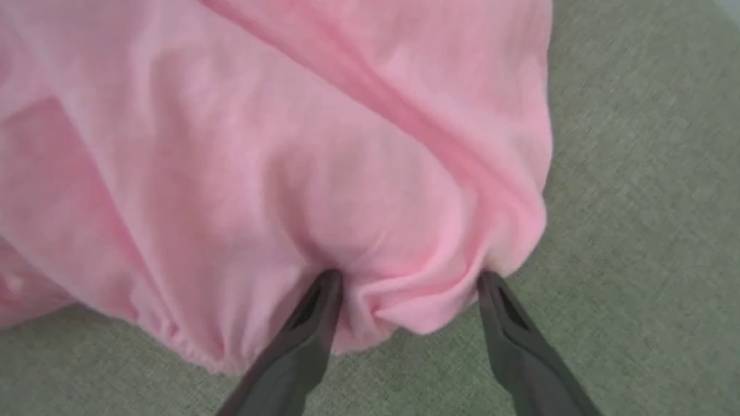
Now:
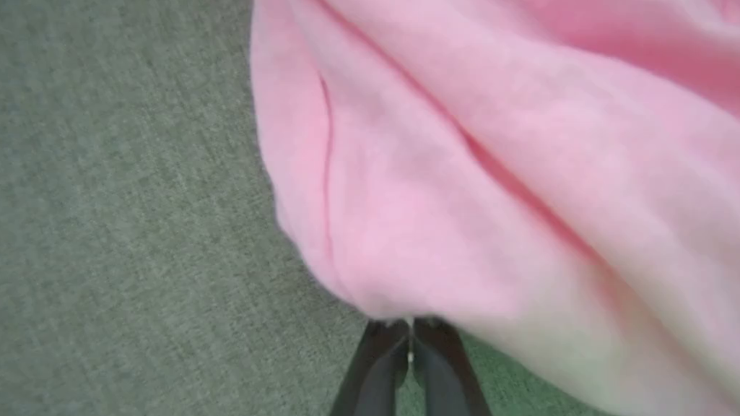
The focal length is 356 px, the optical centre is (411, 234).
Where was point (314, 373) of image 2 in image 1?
[161, 399]
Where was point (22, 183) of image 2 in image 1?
out of view
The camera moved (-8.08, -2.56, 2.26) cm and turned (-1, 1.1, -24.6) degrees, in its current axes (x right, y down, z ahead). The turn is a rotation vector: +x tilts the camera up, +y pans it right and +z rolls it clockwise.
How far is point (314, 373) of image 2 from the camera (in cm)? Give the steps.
Match in image 1: (161, 399)
Lens distortion: small
With the camera's turn undone = (161, 399) rotated by (1, -1.1, 24.6) degrees = (107, 273)
Parallax in x = 107 - 314 = -207 px
Pixels from centre = 107 - 411 = -304 px
Depth = (focal length * move right - pixels from centre * move ahead) / parallax = (356 * (-8.08) - (-304) * 2.26) / (-207) = (-2876.48 - (-687.04)) / (-207) = -2189.44 / (-207) = 10.6 cm
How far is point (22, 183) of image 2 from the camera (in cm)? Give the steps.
Match in image 1: out of view, so can't triangulate
Depth: about 9.2 cm
